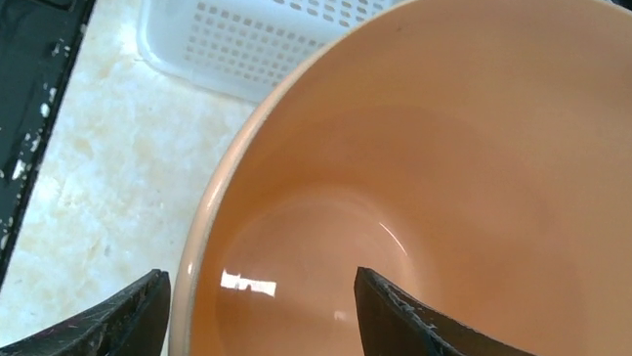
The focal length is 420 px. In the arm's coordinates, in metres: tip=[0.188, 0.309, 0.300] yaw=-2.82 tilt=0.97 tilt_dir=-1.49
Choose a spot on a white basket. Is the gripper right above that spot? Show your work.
White basket: pixel (229, 32)
Spot straight below the gripper: (168, 255)
Gap right in the picture ≈ 0.041 m
Gap up in the picture ≈ 0.202 m
Picture right, in the arm's axes = (cos(yaw), sin(yaw)) = (cos(-2.82), sin(-2.82)) = (-0.949, -0.316)
Picture up, in the arm's axes = (-sin(yaw), cos(yaw)) = (0.316, -0.949)
Move = gap right × picture right + gap up × picture up = 0.041 × (-0.949, -0.316) + 0.202 × (0.316, -0.949) = (0.025, -0.205) m
Goal = tip + move = (0.188, 0.309) + (0.025, -0.205) = (0.213, 0.104) m
Distance to move = √(0.025² + (-0.205)²) = 0.207 m
Lined up (within 0.02 m)? 0.207 ≥ 0.02, so no
